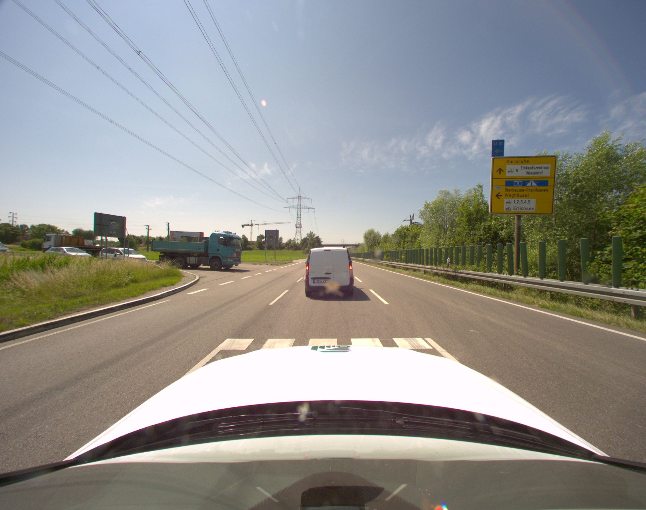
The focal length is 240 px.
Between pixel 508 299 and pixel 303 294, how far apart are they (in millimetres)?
6921

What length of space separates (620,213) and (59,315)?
16.3 meters

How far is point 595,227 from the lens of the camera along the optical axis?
10.00 m

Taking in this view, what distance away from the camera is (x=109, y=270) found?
32.7ft

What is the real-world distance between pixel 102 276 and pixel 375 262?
3046 centimetres

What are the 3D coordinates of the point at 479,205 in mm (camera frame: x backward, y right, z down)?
(-18843, 11868, -3692)

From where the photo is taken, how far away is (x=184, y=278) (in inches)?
571

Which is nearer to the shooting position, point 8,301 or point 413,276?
point 8,301

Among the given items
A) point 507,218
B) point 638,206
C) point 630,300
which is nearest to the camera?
point 630,300

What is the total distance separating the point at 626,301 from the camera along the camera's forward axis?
5365 millimetres

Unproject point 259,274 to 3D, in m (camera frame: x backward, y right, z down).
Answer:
(-19.07, -5.41, 1.59)

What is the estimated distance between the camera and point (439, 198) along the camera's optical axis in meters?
20.7

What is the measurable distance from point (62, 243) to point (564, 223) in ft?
168

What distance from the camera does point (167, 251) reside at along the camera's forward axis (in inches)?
853

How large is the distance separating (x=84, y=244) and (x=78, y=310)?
39992 mm

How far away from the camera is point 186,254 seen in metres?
22.3

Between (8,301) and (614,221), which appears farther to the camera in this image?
(614,221)

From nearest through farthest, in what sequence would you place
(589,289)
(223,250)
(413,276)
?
(589,289) → (413,276) → (223,250)

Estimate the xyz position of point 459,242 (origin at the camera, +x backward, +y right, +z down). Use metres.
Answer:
(-17.27, 9.43, -0.79)

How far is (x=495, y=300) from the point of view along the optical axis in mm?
7776

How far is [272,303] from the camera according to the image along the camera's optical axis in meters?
7.42

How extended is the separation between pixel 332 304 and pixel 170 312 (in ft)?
14.9

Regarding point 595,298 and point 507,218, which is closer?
point 595,298
